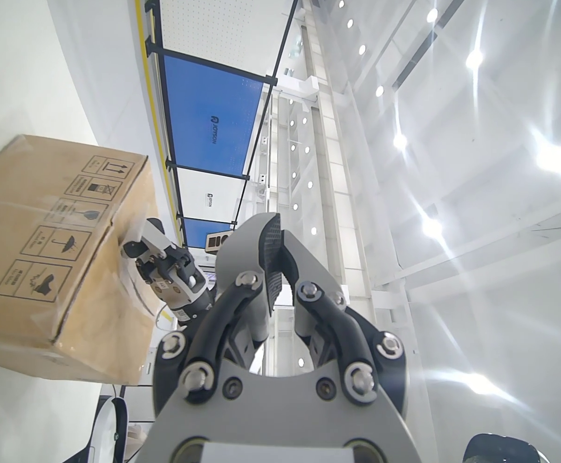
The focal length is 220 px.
Depth to the spot at 233,158, please. Give it in meters. Tell me briefly.
Around 3.04 meters.
checking depth order, the box near 45,237 or the spot at 290,360 nearer the camera? Tell me briefly.
That's the box near 45,237.
What's the straight distance from the box near 45,237 over to the spot at 186,216, in meters? Tell me briefly.
That's roughly 4.36 meters.
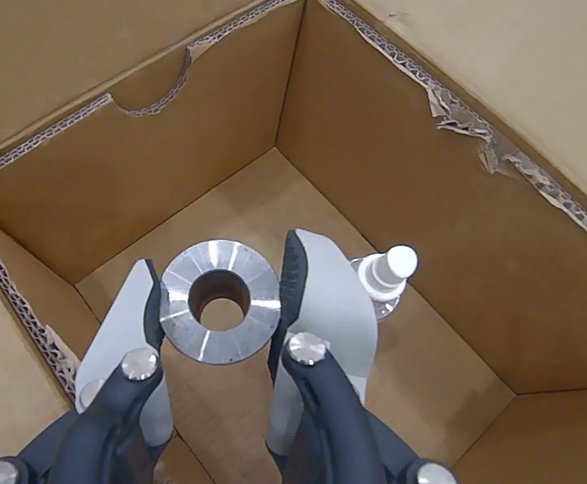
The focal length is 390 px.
Depth to the small white bottle near 383,273, please. Give it in meters. Tell me briefly.
Around 0.20 meters.
checking depth order, the spot at 363,12 or the box floor near 246,199 nearer the camera? Tell me briefly.
That's the spot at 363,12.
What's the straight distance from the spot at 247,167 over to the box floor near 246,199, in meters? Tell me briefly.
That's roughly 0.03 meters.
